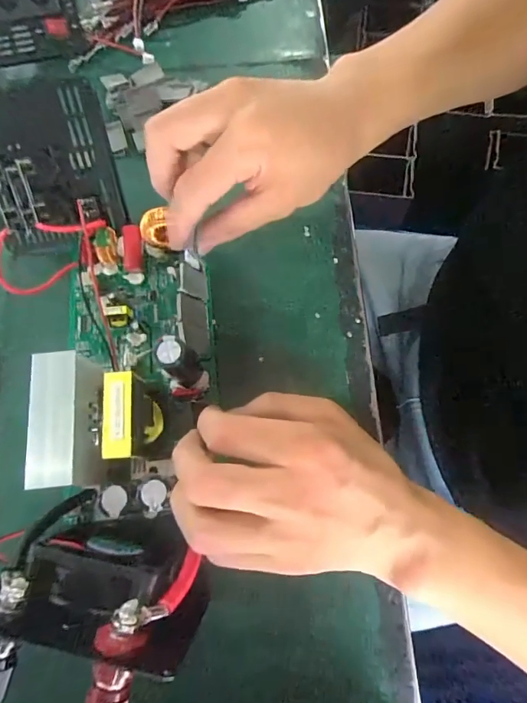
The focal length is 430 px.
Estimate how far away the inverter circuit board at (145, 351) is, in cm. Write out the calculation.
Edges: (161, 208), (64, 486)
True size ≈ 17.6 cm
Apparent size = √((161 − 64)² + (486 − 208)²) = 294 px
Depth = focal length × true size / apparent size = 430 × 17.6 / 294 = 25.7 cm
